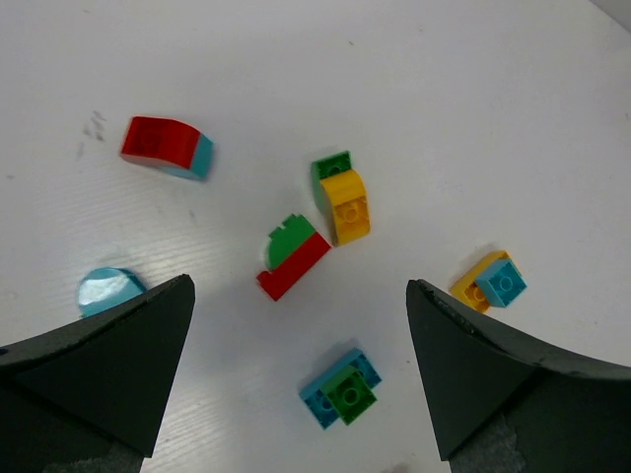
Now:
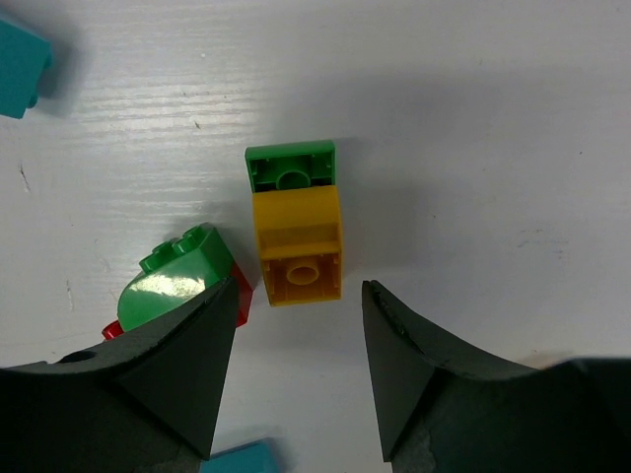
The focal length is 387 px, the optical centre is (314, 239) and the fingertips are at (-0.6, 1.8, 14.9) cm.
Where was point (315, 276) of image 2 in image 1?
[357, 215]
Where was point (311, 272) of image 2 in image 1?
[354, 213]
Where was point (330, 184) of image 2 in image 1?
[350, 169]
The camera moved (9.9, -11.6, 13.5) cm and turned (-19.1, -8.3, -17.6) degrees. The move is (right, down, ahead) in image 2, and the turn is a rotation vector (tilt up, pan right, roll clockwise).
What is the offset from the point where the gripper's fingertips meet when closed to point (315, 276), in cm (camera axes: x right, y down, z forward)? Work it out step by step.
Same point in image 1: (357, 215)
Lens distortion: small
Corrected for the turn = (357, 215) rotated by (19.1, 8.3, 17.6) degrees = (447, 102)
Shift in y = 102 - 276 = -174 px
Pixels from centre = 102 - 239 = -137 px
Depth = (focal length · move down - pixels from centre · move ahead) / shift = (387 · (-11.6) - (-137) · 13.5) / (-174) = (-4489.2 - (-1849.5)) / (-174) = -2639.7 / (-174) = 15.2 cm
Right of the camera = (x - centre x) · depth / focal length = (315 - 314) · 15.2 / 387 = 0.0 cm
Down from the camera = (y - centre y) · depth / focal length = (276 - 239) · 15.2 / 387 = 1.5 cm
From the fingertips = (right, down, depth) - fingertips = (0.0, 1.5, 15.2) - (-0.6, 1.8, 14.9) = (0.6, -0.3, 0.3) cm
Is that point where the fingertips would close? yes
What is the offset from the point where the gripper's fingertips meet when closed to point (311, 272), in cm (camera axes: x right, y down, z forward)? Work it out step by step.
Same point in image 1: (354, 213)
Lens distortion: small
Corrected for the turn = (354, 213) rotated by (19.1, 8.3, 17.6) degrees = (445, 99)
Shift in y = 99 - 272 = -173 px
Pixels from centre = 99 - 239 = -140 px
Depth = (focal length · move down - pixels from centre · move ahead) / shift = (387 · (-11.6) - (-140) · 13.5) / (-173) = (-4489.2 - (-1890)) / (-173) = -2599.2 / (-173) = 15.0 cm
Right of the camera = (x - centre x) · depth / focal length = (311 - 314) · 15.0 / 387 = -0.1 cm
Down from the camera = (y - centre y) · depth / focal length = (272 - 239) · 15.0 / 387 = 1.3 cm
From the fingertips = (right, down, depth) - fingertips = (-0.1, 1.3, 15.0) - (-0.6, 1.8, 14.9) = (0.5, -0.5, 0.1) cm
Is that point where the fingertips would close? yes
